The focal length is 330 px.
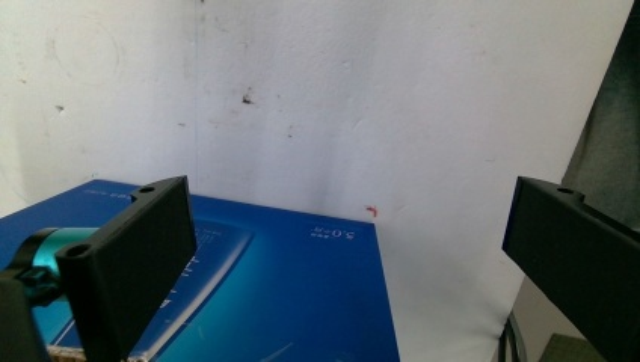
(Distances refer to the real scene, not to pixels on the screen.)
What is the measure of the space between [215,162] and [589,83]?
292 millimetres

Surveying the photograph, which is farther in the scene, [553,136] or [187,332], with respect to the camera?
[553,136]

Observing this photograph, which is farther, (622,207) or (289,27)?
(622,207)

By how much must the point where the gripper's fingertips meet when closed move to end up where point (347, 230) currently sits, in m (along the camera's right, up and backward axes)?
(0.013, -0.032, -0.149)

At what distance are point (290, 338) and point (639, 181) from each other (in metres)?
0.421

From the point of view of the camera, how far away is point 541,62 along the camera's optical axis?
235 mm

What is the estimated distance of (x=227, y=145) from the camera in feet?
0.877

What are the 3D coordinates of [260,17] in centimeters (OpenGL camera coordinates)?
(-4.3, 11.8, -23.6)

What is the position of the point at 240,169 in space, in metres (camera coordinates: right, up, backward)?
(-0.066, 0.010, -0.273)

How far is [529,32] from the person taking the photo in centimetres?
22.9

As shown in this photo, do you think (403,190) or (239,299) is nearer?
(239,299)

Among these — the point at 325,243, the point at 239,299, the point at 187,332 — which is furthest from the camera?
the point at 325,243

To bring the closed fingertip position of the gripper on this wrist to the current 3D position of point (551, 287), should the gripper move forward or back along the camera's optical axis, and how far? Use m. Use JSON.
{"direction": "back", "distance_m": 0.032}

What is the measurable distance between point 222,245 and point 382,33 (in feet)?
0.606

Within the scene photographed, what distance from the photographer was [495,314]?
12.05 inches

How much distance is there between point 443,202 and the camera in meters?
0.273

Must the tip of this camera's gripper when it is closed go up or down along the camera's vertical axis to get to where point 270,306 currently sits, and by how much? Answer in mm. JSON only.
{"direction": "down", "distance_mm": 57}

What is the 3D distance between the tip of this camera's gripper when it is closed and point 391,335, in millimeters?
89

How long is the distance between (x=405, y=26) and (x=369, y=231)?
15.6 centimetres

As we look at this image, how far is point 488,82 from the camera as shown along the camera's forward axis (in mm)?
241

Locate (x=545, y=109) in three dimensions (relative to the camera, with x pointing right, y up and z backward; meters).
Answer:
(0.170, 0.054, -0.245)

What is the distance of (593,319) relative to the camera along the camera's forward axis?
0.070 meters

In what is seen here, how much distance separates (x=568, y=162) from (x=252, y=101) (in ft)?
0.831

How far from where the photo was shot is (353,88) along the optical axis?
0.812 ft

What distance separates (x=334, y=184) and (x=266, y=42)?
0.121 meters

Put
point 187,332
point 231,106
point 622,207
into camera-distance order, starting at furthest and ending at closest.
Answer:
1. point 622,207
2. point 231,106
3. point 187,332

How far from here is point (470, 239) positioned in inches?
11.13
